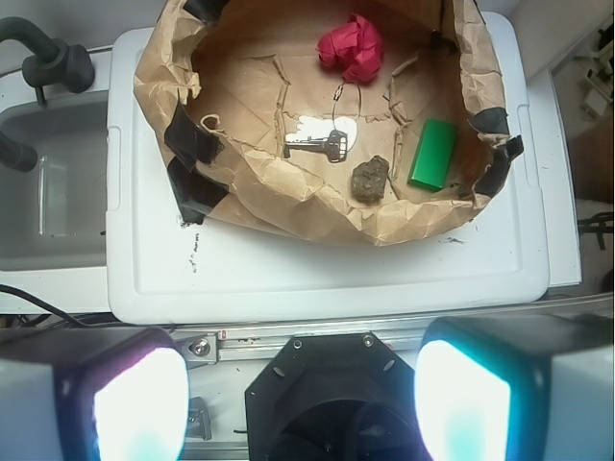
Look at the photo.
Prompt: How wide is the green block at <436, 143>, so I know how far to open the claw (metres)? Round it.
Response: 0.03 metres

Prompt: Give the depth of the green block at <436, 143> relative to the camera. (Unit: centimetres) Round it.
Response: 28 centimetres

